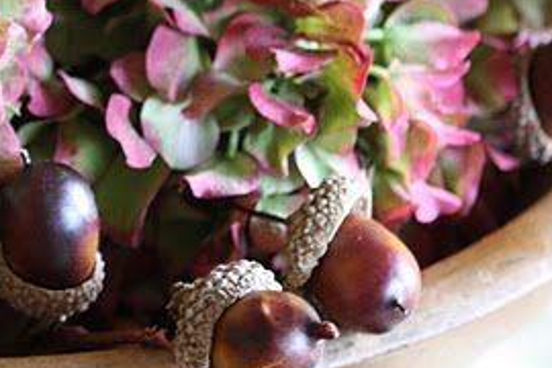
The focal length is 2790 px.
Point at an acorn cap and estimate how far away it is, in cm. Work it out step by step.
Pixel: (209, 311)
Endpoints: (180, 366), (242, 260)
Size in pixels = sqrt((242 - 180)^2 + (366 - 260)^2) = 123 px
Real size: about 2.1 cm
Depth = focal length * real size / size in pixels = 2790 * 2.1 / 123 = 47.6 cm
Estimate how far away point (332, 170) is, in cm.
49.9
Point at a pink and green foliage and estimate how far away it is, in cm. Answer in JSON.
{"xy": [244, 9], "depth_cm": 50.0}
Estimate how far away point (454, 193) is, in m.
0.53
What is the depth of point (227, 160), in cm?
50.1
